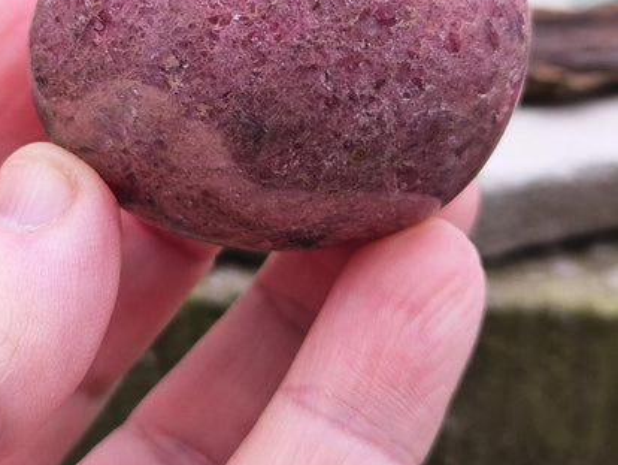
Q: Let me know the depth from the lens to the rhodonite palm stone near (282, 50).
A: ~167 mm
